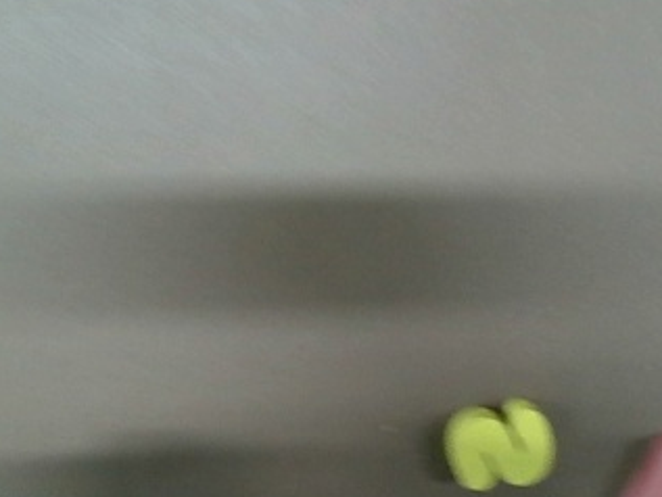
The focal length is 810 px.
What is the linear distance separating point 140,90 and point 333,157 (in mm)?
48

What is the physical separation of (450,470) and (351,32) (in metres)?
0.11

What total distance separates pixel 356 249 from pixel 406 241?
1.3cm

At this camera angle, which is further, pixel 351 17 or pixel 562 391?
pixel 562 391

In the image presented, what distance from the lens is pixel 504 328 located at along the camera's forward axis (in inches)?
8.14

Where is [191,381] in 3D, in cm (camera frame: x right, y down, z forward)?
(-3.5, 3.3, 20.3)

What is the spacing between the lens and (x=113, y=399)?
202mm

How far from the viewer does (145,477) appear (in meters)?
0.21

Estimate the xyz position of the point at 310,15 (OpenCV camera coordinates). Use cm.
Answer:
(-0.5, -5.5, 19.0)

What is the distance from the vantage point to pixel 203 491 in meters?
0.21

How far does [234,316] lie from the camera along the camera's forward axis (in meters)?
0.20

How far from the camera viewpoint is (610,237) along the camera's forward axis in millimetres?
205

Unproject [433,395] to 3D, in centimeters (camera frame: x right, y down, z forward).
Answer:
(2.6, 3.7, 20.8)

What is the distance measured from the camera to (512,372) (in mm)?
209

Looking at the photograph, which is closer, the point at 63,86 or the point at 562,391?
the point at 63,86

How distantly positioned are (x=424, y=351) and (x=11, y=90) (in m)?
0.12

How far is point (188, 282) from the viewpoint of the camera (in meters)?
0.20

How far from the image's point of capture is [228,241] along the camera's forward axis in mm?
198

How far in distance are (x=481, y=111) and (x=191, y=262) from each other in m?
0.08
